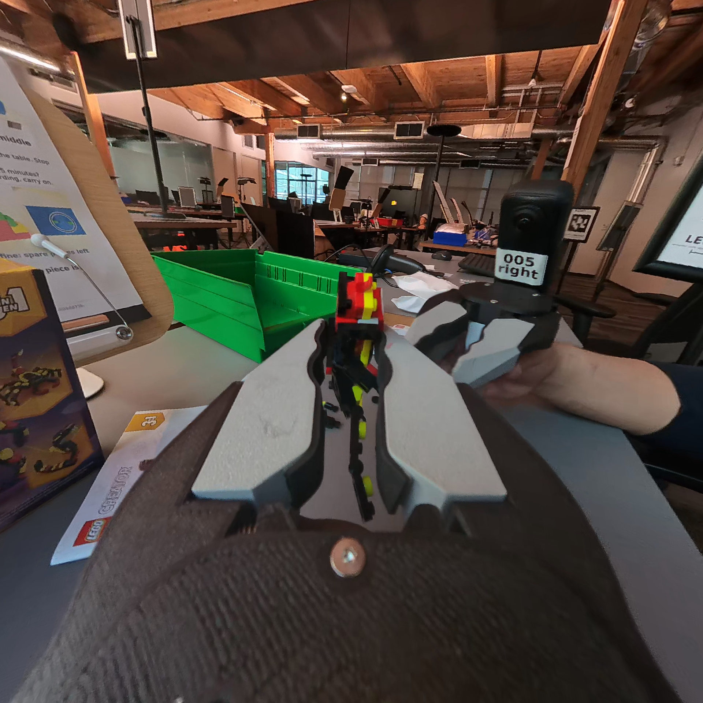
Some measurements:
Is the spot at (x=466, y=30) farther from the camera than the spot at (x=692, y=93)? Return a boolean.
False
If I'm looking through this camera, how far away is the spot at (x=699, y=523)? Use meters.
Roughly 1.03 meters
Q: distance between the spot at (x=466, y=30) and the spot at (x=430, y=131)? Use meters.
Roughly 0.85 meters
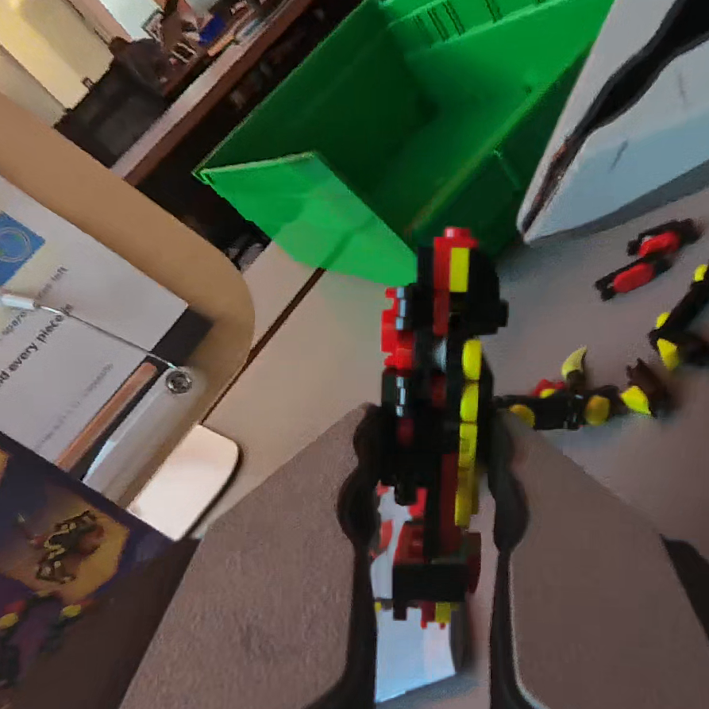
Is the spot at (x=298, y=118) farther from the camera than the spot at (x=626, y=112)? Return a boolean.
True
If I'm looking through this camera, how far away is the spot at (x=129, y=564)? Use meters.
Roughly 0.25 meters
Q: distance between the spot at (x=26, y=426) and the spot at (x=670, y=337)? Use meters.
Roughly 0.28 meters
